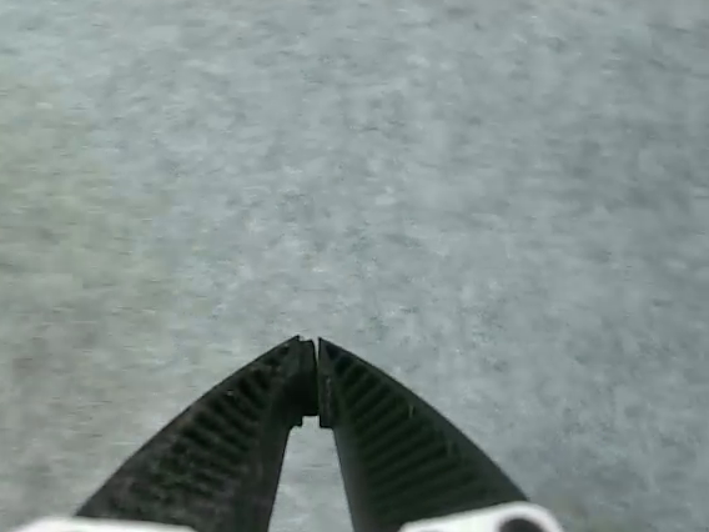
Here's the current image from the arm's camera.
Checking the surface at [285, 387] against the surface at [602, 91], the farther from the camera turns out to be the surface at [602, 91].
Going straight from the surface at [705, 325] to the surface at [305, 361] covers 23.1 cm.
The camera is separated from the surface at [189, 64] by 28.2 cm.
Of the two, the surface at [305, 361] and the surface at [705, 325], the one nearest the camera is the surface at [305, 361].
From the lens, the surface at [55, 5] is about 28.4 cm away.
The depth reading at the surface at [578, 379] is 28.0 cm.
